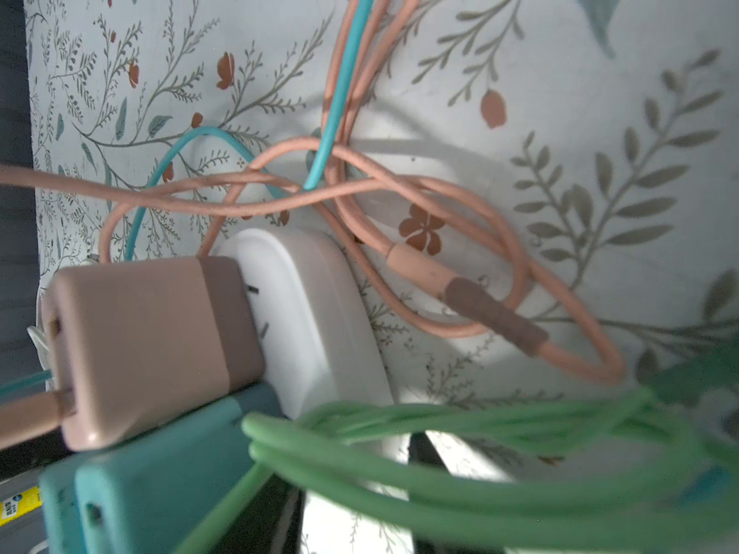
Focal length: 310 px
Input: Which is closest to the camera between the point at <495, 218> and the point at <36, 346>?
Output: The point at <495, 218>.
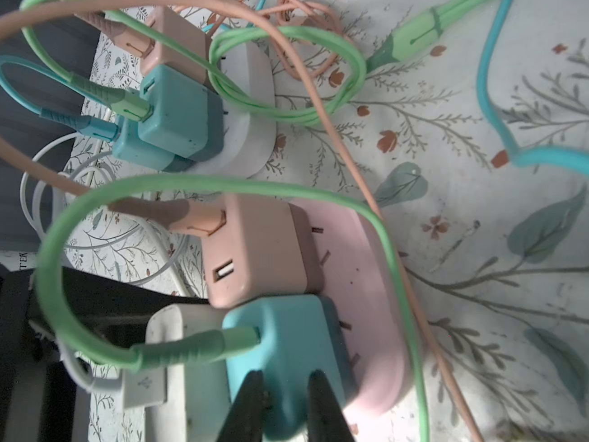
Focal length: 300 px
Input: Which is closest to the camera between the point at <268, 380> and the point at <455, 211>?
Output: The point at <268, 380>.
